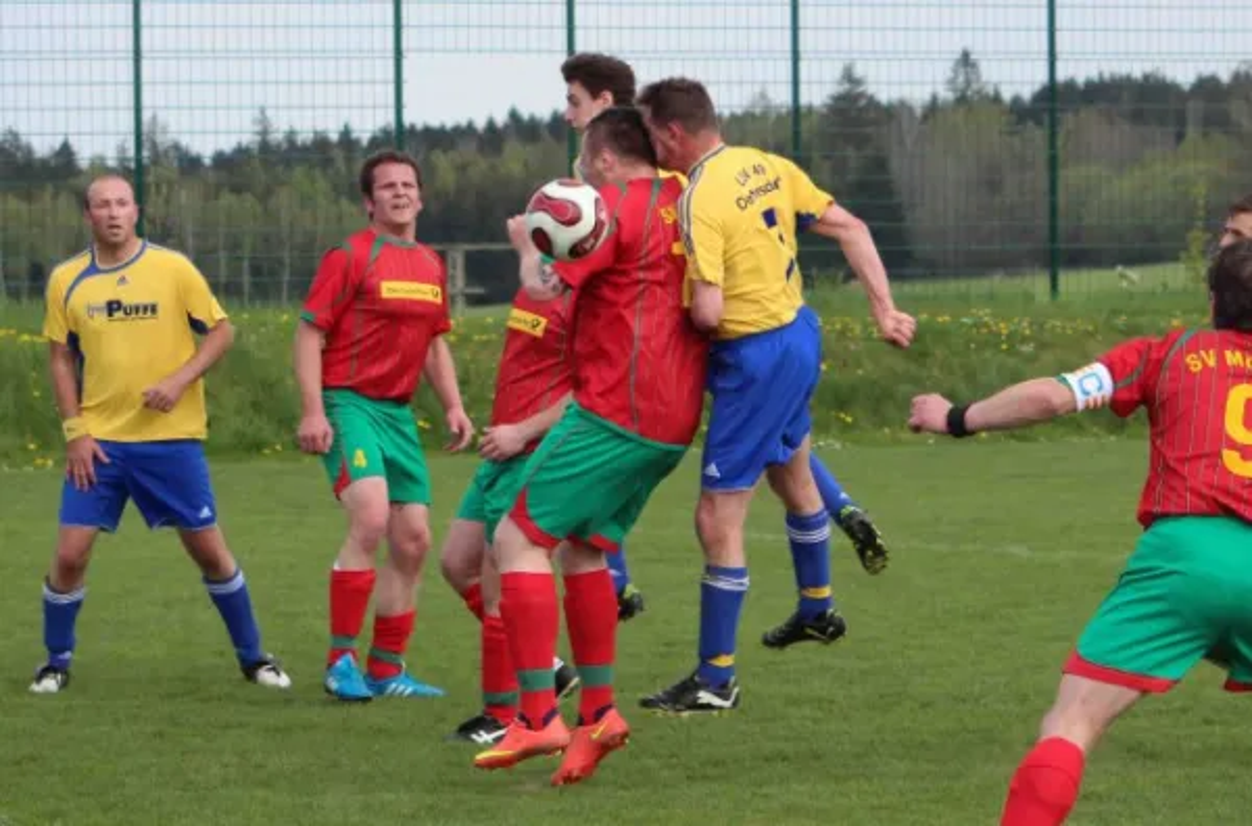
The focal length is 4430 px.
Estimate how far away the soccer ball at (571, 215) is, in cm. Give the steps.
Edges: (525, 219), (608, 219)
Real span ≈ 24.1 cm
Apparent span = 608 - 525 = 83 px
Depth = focal length * real span / apparent span = 4430 * 24.1 / 83 = 1286.3 cm
